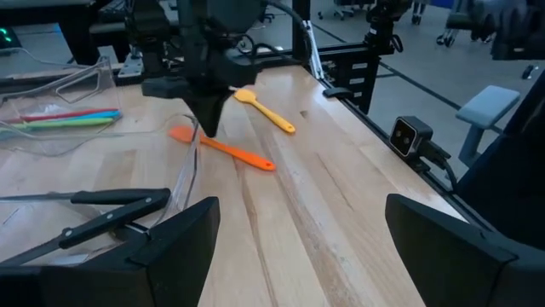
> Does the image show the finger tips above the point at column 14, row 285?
yes
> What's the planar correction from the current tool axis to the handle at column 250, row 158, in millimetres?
left: 45, then down: 80
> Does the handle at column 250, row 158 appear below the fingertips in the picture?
no
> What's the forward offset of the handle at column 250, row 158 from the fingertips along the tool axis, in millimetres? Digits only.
270
